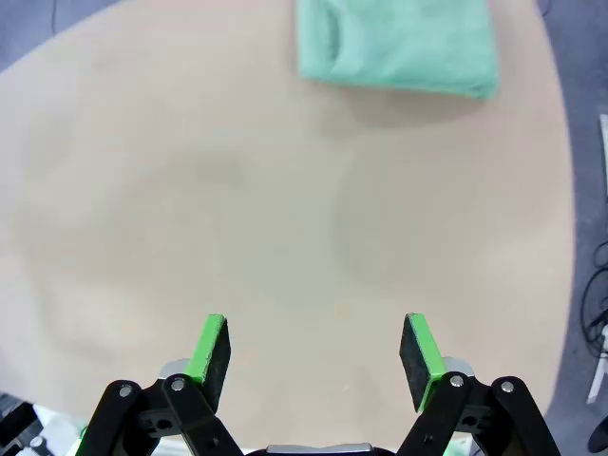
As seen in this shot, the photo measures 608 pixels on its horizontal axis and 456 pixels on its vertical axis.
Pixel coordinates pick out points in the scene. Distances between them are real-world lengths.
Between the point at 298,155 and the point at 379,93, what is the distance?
9.8cm

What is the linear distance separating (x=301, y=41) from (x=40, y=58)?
0.386 metres

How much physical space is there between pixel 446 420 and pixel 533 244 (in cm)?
30.4

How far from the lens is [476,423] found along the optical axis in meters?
0.087

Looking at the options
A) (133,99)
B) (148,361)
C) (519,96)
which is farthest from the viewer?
(148,361)

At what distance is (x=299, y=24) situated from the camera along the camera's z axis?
0.285 m

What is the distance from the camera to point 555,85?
272mm

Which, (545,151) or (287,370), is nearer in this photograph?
(545,151)

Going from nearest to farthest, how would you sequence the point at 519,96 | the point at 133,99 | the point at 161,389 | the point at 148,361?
1. the point at 161,389
2. the point at 519,96
3. the point at 133,99
4. the point at 148,361

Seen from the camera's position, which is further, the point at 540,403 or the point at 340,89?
the point at 540,403

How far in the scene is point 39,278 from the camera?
391 millimetres

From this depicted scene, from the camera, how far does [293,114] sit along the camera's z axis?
31.4 cm

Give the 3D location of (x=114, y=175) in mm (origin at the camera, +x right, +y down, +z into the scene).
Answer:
(-218, -67, 347)

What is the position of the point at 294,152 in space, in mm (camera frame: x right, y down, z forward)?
(-10, -77, 320)

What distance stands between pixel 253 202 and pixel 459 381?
10.65 inches

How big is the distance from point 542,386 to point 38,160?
28.52 inches

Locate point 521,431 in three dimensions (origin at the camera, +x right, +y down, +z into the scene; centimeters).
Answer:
(5.8, 5.4, 6.8)

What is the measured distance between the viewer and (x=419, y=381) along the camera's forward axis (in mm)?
106

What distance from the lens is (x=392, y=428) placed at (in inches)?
14.11

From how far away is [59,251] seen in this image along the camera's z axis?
1.234ft

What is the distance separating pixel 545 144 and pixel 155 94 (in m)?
0.418

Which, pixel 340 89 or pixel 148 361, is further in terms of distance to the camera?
pixel 148 361

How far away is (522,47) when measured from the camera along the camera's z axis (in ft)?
0.890
